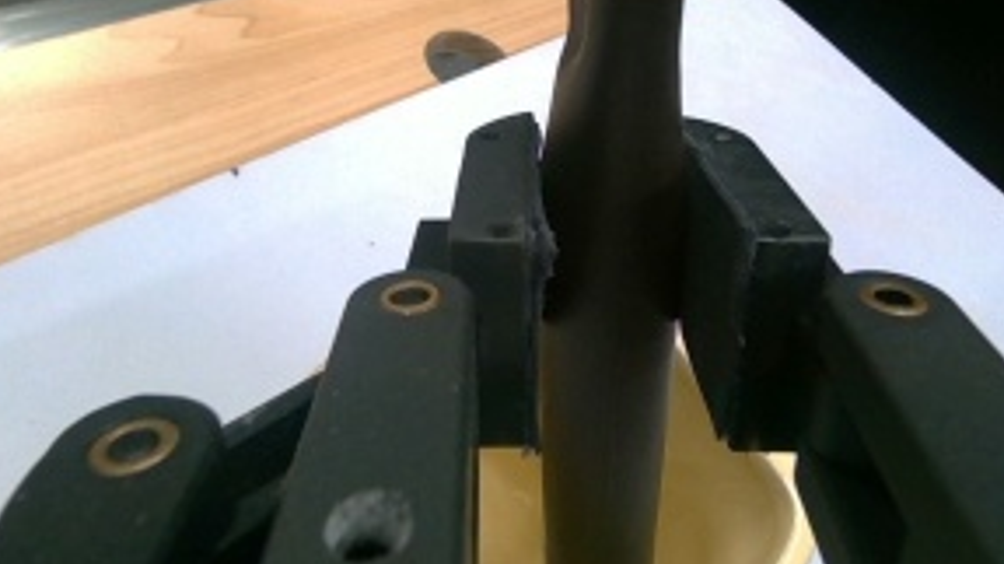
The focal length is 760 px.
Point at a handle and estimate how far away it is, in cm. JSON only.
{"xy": [624, 103], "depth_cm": 8.7}
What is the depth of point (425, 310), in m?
0.071
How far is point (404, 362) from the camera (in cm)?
6.4
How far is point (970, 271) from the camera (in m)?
0.416
